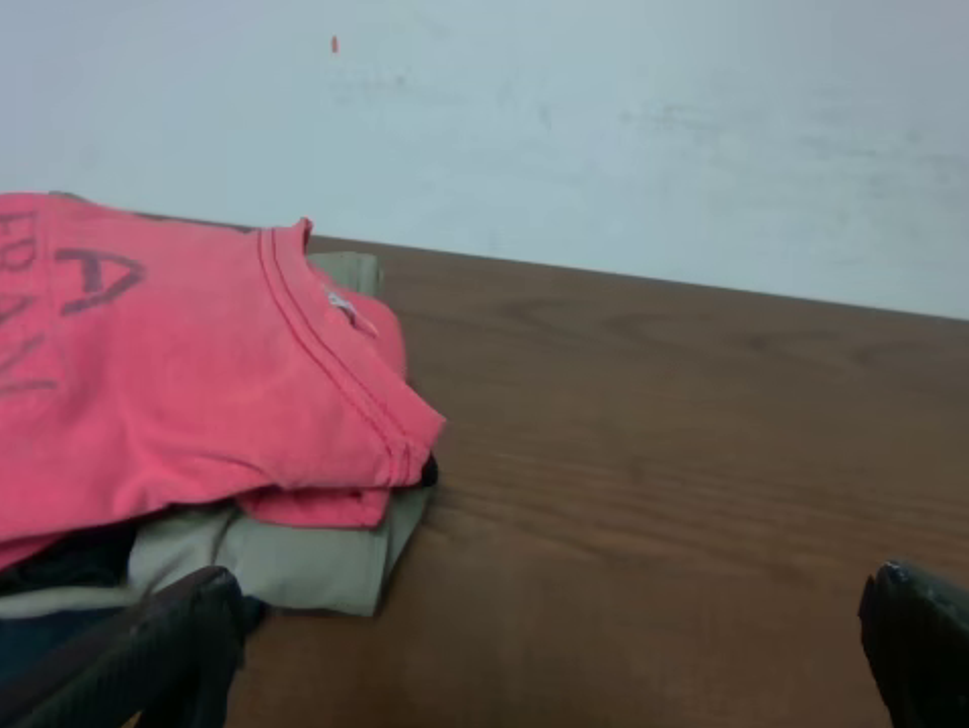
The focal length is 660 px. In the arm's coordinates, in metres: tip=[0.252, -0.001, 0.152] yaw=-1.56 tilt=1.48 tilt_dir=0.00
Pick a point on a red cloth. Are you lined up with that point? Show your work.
Red cloth: pixel (148, 368)
Going straight down, the gripper lands: below the image
Gap right in the image ≈ -0.142 m
Gap up in the image ≈ 0.140 m
Image right, in the arm's axes = (cos(yaw), sin(yaw)) = (cos(-1.56), sin(-1.56)) = (0.011, -1.000)
Image up, in the arm's axes = (-sin(yaw), cos(yaw)) = (1.000, 0.011)
Move = gap right × image right + gap up × image up = -0.142 × (0.011, -1.000) + 0.140 × (1.000, 0.011) = (0.138, 0.144) m
New position = tip + move = (0.252, -0.001) + (0.138, 0.144) = (0.390, 0.143) m
Length of the move = √(0.138² + 0.144²) = 0.199 m
Lined up (within 0.02 m)? 0.199 ≥ 0.02, so no
